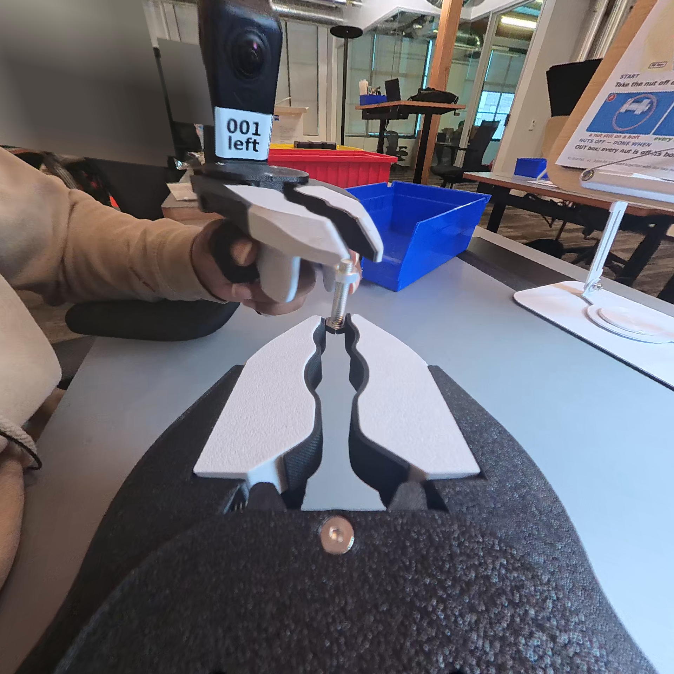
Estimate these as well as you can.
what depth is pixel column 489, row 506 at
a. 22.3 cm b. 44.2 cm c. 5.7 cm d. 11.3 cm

c

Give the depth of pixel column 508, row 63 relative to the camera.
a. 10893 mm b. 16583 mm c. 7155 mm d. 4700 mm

d

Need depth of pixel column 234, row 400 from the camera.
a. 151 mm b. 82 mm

b

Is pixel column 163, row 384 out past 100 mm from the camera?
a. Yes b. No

a

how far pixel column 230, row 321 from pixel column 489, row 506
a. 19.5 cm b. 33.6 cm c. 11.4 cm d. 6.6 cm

b

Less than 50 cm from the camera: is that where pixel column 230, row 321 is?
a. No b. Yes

b

